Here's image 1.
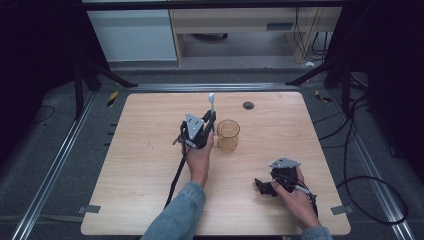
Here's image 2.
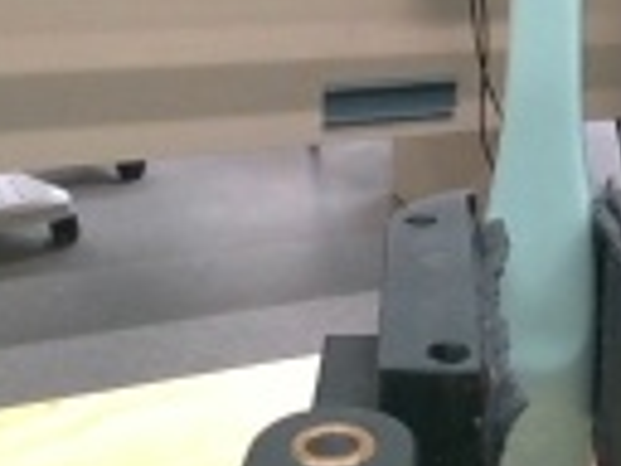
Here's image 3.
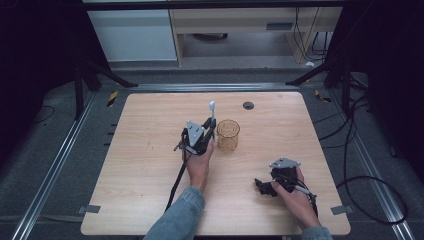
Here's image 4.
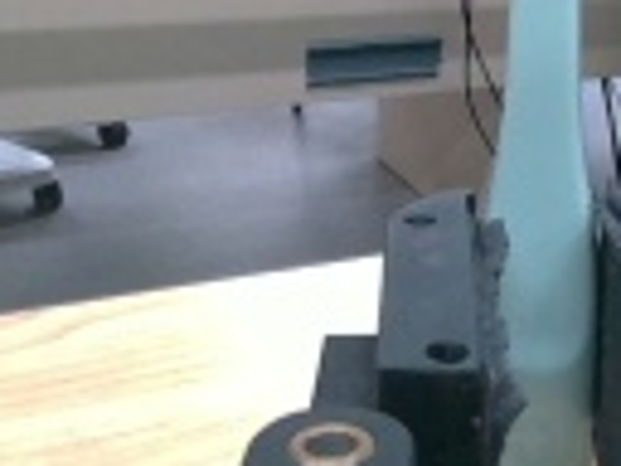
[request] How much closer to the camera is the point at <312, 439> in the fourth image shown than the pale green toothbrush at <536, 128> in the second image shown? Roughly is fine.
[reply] 20 millimetres
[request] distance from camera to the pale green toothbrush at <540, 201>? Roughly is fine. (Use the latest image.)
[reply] Around 94 millimetres
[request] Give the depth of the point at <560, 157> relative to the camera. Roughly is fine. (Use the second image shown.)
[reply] Around 94 millimetres
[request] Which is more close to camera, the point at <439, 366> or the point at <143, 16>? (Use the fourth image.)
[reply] The point at <439, 366>
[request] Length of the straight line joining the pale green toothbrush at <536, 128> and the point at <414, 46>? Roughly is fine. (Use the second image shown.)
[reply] Around 1470 millimetres
